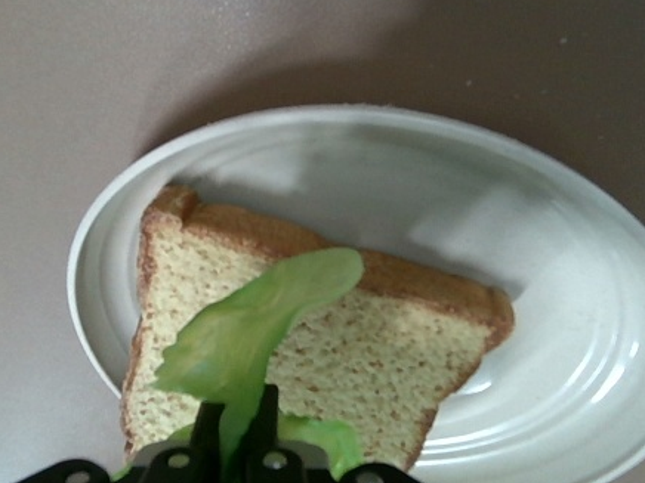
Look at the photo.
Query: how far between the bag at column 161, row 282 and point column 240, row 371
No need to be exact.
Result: I don't see any bag in this image.
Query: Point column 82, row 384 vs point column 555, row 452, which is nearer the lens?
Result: Point column 555, row 452.
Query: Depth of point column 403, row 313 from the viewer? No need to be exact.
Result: Approx. 18 cm.
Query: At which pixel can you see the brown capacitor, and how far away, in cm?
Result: I can't find the brown capacitor in this picture.
